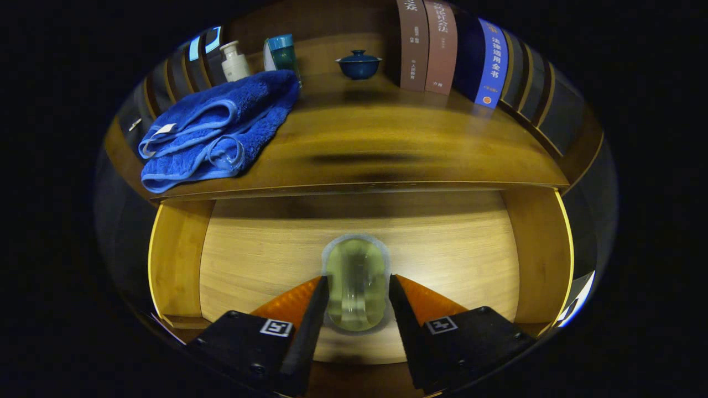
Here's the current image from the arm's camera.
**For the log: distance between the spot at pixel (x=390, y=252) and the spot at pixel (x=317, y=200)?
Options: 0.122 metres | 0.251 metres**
0.122 metres

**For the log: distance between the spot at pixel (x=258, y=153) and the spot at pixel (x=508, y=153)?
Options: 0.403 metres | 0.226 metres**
0.226 metres

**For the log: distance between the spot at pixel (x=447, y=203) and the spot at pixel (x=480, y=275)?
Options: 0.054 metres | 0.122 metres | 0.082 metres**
0.122 metres

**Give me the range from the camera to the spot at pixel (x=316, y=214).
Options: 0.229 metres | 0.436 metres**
0.229 metres

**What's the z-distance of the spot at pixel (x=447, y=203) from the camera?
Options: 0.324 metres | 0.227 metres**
0.227 metres

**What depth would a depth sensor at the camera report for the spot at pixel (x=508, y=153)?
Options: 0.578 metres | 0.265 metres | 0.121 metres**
0.121 metres

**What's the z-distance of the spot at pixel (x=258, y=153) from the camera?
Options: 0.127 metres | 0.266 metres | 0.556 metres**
0.127 metres

